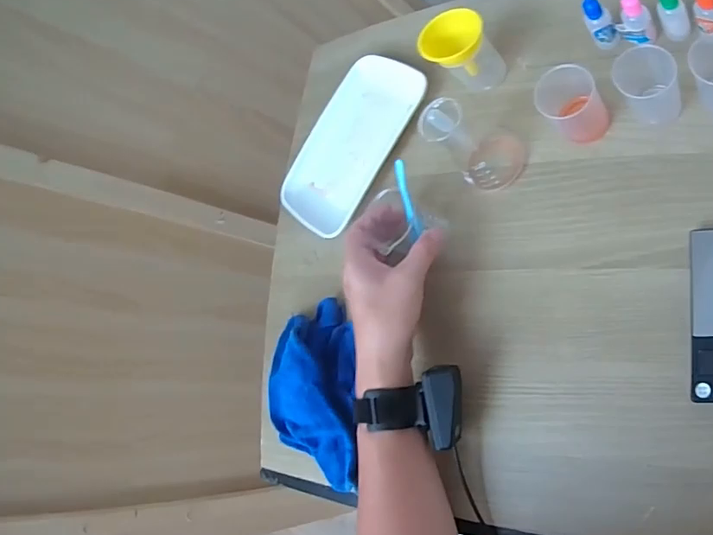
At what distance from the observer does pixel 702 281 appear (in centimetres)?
33.9

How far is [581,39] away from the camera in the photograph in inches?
18.52

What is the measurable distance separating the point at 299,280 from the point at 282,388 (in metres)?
0.139

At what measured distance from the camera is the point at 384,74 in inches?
23.68

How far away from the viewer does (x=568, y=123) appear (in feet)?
1.489

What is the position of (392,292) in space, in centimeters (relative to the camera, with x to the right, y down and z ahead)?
(3.1, 2.1, 45.0)

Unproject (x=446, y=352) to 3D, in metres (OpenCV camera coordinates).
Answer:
(0.085, 0.081, 0.499)

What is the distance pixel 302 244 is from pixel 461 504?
351 mm

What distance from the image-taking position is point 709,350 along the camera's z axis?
0.327m

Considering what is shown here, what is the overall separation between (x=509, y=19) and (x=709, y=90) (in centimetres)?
23.7

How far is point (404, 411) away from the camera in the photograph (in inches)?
17.12

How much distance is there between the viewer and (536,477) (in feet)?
1.343

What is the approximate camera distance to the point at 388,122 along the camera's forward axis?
58.0 cm

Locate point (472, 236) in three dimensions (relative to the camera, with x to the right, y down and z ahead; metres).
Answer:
(0.111, -0.030, 0.502)

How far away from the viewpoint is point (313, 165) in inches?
26.06
